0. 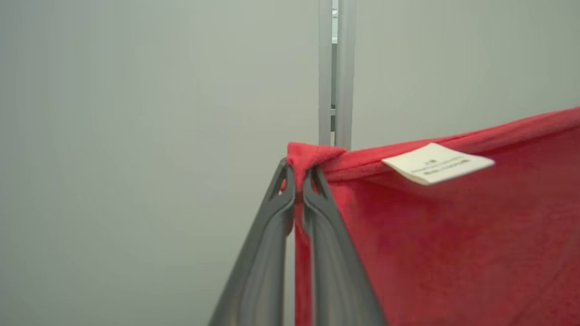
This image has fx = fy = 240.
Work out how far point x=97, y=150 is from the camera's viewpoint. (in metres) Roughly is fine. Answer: 0.41
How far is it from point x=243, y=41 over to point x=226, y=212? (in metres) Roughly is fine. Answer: 0.33
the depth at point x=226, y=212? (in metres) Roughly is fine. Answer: 0.49
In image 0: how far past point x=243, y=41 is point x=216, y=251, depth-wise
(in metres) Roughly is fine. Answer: 0.11
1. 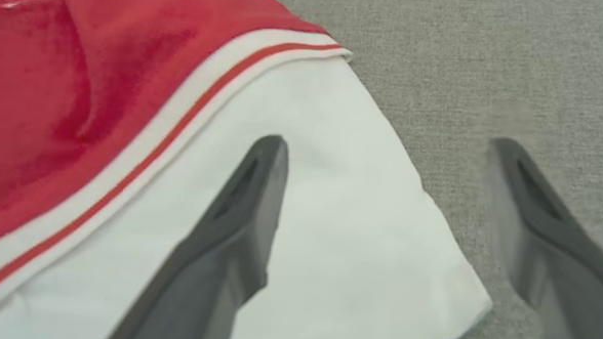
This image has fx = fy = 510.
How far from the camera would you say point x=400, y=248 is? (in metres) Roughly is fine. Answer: 0.16
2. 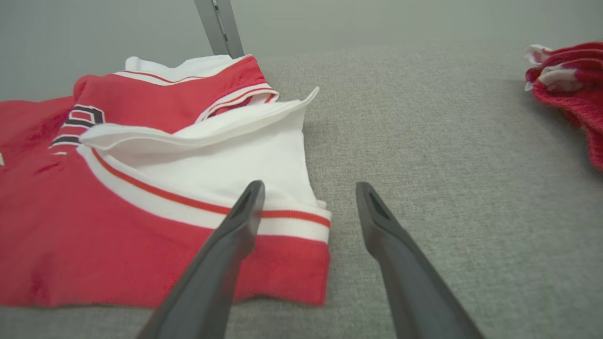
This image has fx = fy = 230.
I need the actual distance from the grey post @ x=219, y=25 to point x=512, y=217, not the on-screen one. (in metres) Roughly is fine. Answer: 0.63
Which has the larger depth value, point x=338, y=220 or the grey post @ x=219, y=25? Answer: grey post @ x=219, y=25
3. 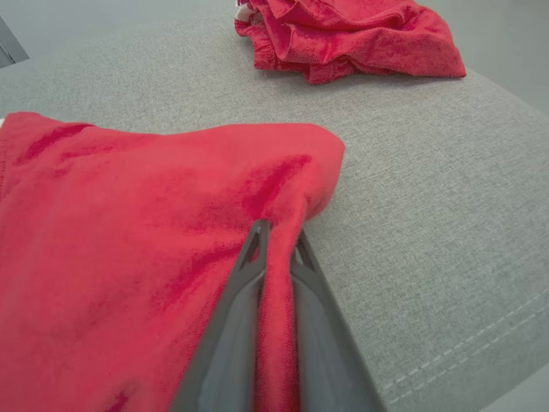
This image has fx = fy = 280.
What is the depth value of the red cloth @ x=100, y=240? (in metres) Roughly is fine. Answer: 0.11
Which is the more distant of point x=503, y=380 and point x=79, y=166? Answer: point x=79, y=166
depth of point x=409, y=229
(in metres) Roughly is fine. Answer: 0.14
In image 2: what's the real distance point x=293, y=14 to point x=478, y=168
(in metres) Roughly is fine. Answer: 0.54
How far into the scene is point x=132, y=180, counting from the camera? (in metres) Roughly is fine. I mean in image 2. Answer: 0.13
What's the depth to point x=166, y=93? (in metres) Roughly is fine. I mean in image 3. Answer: 0.23
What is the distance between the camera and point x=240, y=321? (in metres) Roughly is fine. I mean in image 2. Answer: 0.10
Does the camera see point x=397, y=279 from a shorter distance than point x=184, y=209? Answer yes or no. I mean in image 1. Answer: Yes.
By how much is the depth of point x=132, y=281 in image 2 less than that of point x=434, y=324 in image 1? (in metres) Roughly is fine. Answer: 0.03
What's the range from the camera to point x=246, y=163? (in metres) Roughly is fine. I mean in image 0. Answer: 0.47
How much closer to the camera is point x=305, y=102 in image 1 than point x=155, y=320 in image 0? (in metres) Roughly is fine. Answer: 0.34
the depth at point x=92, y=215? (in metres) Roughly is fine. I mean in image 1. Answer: 0.17
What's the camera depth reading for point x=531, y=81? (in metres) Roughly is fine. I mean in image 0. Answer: 0.46
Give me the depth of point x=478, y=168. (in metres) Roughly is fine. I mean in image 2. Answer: 0.14
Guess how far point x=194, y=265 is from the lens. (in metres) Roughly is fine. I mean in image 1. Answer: 0.08
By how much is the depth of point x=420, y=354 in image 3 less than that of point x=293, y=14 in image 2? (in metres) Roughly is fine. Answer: 0.42
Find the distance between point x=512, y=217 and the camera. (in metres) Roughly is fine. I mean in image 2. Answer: 0.11
